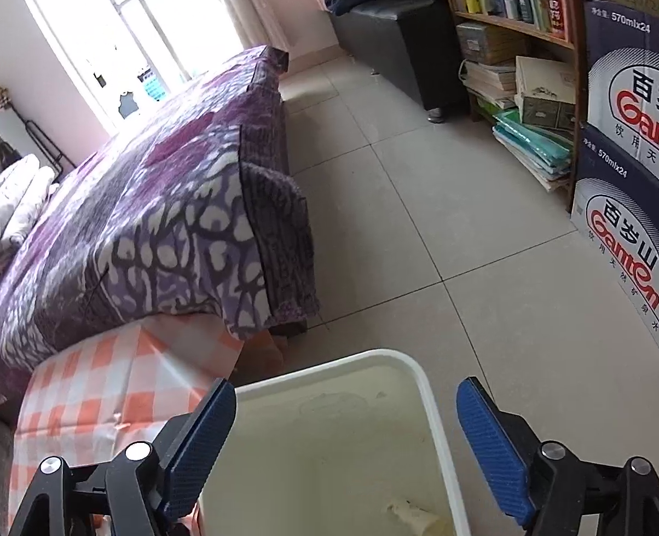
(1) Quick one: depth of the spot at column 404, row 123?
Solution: 104.5 centimeters.
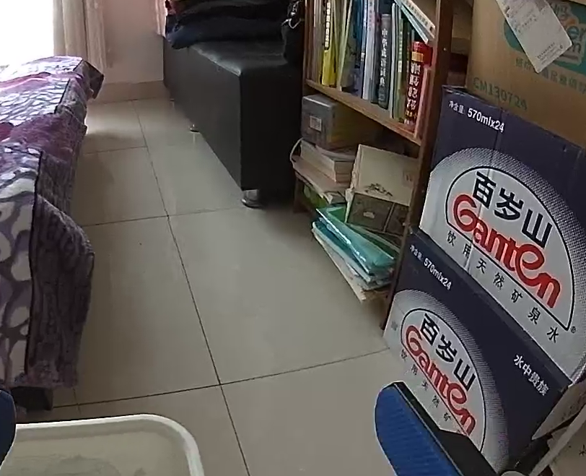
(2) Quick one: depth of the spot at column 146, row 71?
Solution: 224.6 centimeters.
